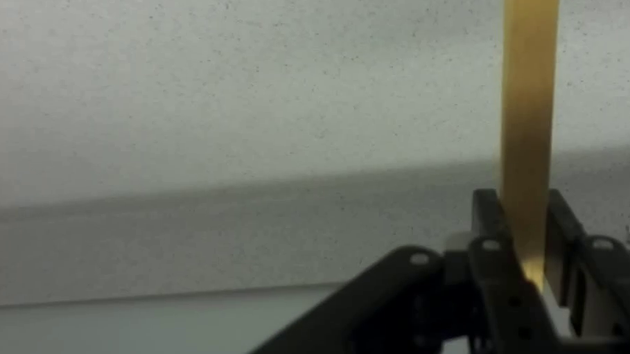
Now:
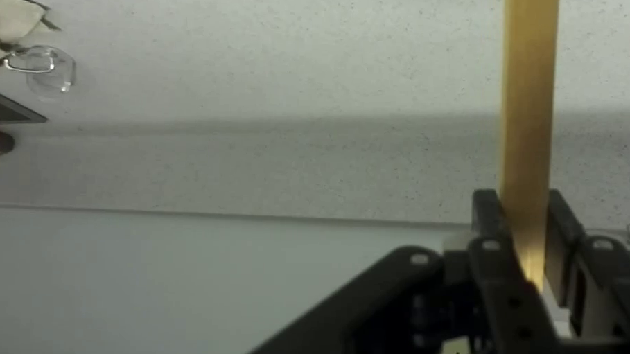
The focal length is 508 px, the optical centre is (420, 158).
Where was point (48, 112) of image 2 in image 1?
out of view
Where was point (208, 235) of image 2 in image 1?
[109, 322]
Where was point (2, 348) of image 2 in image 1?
out of view
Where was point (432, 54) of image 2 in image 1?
[340, 113]
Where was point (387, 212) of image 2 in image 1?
[307, 275]
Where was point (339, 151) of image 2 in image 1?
[254, 218]
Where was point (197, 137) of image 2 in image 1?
[96, 216]
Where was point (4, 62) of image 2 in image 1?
out of view
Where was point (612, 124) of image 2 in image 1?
hidden
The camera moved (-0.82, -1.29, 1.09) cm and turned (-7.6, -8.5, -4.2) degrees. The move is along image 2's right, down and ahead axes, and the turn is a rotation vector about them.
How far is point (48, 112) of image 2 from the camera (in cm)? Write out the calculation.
Match in image 1: out of view, so can't triangulate
Estimated depth: about 64.7 cm
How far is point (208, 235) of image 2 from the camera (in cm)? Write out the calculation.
Match in image 1: (109, 322)
Lens distortion: small
Without the rotation = (109, 322) rotated by (7.6, 8.5, 4.2) degrees = (204, 223)
Disparity in y = 223 - 235 = -12 px
Pixels from centre = 223 - 158 = 65 px
Depth = (focal length * move down - pixels from centre * move ahead) / disparity = (508 * (-1.29) - 65 * 1.09) / (-12) = (-655.32 - 70.85) / (-12) = -726.17 / (-12) = 60.5 cm
